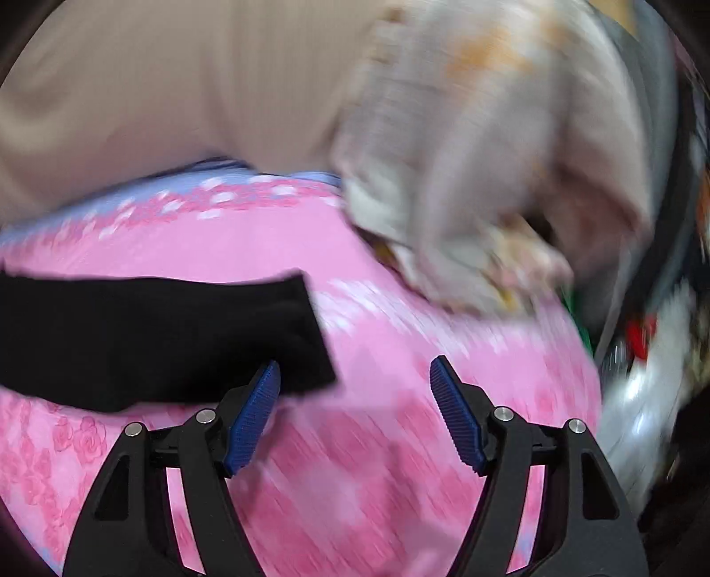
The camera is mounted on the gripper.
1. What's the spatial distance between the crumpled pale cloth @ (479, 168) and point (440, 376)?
20.1 centimeters
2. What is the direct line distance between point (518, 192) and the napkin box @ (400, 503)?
no napkin box in view
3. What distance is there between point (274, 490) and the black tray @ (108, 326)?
not in the image
